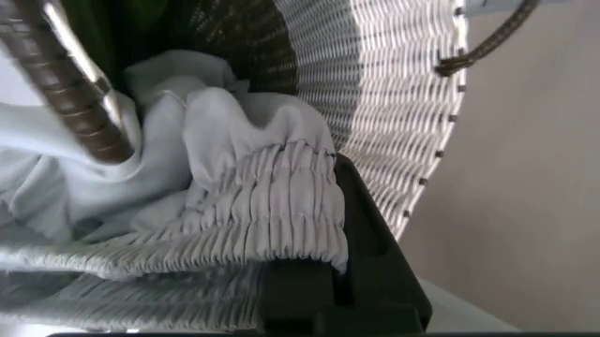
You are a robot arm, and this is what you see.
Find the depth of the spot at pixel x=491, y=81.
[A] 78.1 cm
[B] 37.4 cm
[A]
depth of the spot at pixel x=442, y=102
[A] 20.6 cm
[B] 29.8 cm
[B]
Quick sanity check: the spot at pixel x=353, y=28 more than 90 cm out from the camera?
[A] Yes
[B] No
[B]
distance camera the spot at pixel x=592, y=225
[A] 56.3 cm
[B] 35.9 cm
[A]
